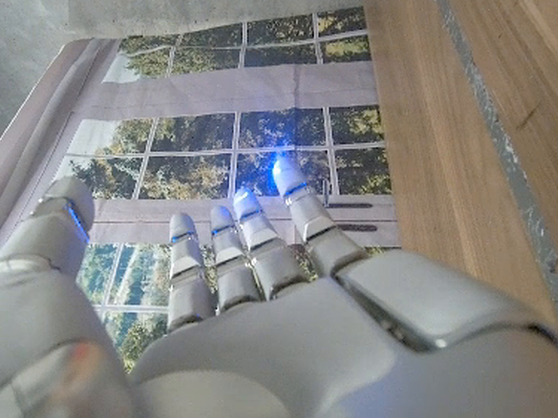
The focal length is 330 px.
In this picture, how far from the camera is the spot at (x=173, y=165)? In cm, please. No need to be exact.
Roughly 69 cm.
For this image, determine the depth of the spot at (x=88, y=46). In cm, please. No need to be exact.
Around 98 cm.
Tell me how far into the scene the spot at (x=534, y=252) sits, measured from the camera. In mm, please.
Depth: 293 mm.
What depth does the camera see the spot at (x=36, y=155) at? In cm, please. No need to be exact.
I'd estimate 69 cm.
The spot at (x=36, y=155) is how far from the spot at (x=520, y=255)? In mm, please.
Straight line: 859 mm.
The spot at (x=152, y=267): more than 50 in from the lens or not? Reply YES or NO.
NO
